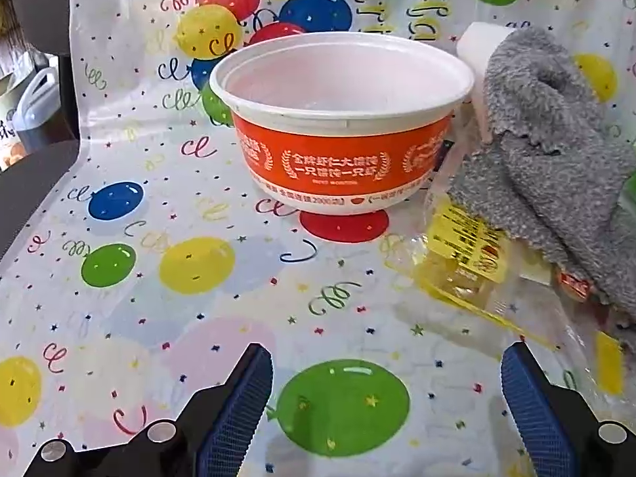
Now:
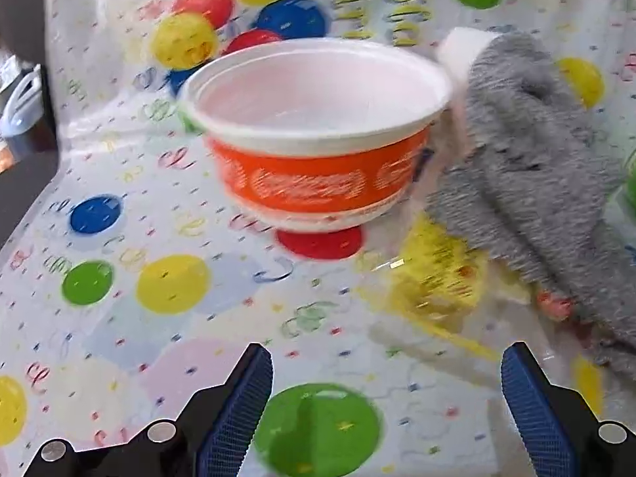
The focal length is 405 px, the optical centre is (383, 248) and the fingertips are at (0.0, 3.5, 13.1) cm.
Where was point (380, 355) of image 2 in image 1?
[405, 332]
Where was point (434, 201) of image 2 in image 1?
[455, 183]
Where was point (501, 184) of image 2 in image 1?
[521, 168]
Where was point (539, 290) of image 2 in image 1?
[559, 270]
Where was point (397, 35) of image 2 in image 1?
[417, 29]
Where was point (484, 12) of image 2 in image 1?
[501, 9]
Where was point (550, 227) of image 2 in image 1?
[568, 208]
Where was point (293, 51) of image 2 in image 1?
[316, 43]
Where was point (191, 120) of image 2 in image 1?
[215, 107]
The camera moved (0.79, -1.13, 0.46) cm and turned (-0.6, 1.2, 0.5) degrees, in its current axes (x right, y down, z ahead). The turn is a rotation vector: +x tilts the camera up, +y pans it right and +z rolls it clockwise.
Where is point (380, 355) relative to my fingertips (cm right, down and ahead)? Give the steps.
In image 1: (405, 332)
Lens distortion: small
Corrected for the turn = (405, 332) rotated by (0.6, -1.2, -0.5) degrees = (397, 327)
Shift in y = 327 - 355 = -28 px
Pixels from centre = 327 - 248 = 79 px
Depth = (focal length · move down - pixels from centre · move ahead) / shift = (405 · (-1.13) - 79 · 0.46) / (-28) = (-457.65 - 36.34) / (-28) = -493.99 / (-28) = 17.6 cm
Right of the camera ≈ -0.2 cm
Down from the camera ≈ 4.8 cm
Offset = (right, down, depth) - fingertips = (-0.2, 4.8, 17.6) - (0.0, 3.5, 13.1) = (-0.2, 1.3, 4.5) cm
Would closing now pinch that exact spot? no
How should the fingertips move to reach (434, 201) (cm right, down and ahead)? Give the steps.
In image 1: (455, 183)
Lens distortion: small
Corrected for the turn = (455, 183) rotated by (0.6, -1.2, -0.5) degrees = (446, 178)
Shift in y = 178 - 201 = -23 px
Pixels from centre = 178 - 248 = -70 px
Depth = (focal length · move down - pixels from centre · move ahead) / shift = (405 · (-1.13) - (-70) · 0.46) / (-23) = (-457.65 - (-32.2)) / (-23) = -425.45 / (-23) = 18.5 cm
Right of the camera = (x - centre x) · depth / focal length = (434 - 383) · 18.5 / 405 = 2.3 cm
Down from the camera = (y - centre y) · depth / focal length = (201 - 248) · 18.5 / 405 = -2.1 cm
Offset = (right, down, depth) - fingertips = (2.3, -2.1, 18.5) - (0.0, 3.5, 13.1) = (2.3, -5.6, 5.4) cm
Would closing now pinch that exact spot? no
